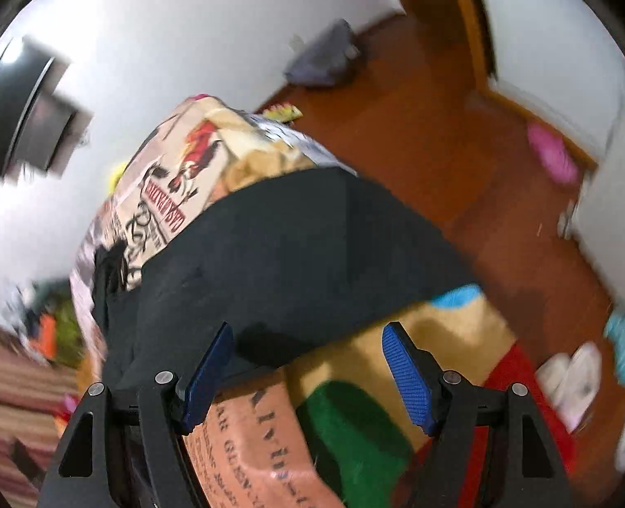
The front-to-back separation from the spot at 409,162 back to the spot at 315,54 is 18 cm.
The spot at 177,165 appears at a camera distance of 48 cm.
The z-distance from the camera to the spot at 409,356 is 8 cm.
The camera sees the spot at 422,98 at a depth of 83 cm.
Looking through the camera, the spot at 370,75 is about 101 cm away.
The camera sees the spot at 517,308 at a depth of 47 cm.
